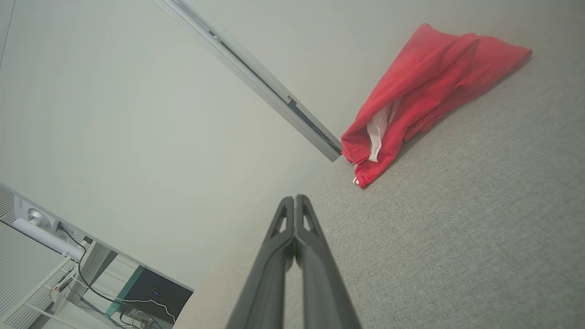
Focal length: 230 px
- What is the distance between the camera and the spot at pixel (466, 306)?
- 14.4 centimetres
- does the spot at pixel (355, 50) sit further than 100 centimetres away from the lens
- no
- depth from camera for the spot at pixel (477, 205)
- 17.6 centimetres
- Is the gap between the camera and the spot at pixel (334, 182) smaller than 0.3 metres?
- no
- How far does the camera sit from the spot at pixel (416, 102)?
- 26.5 centimetres
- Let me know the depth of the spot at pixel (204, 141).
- 75.0 centimetres
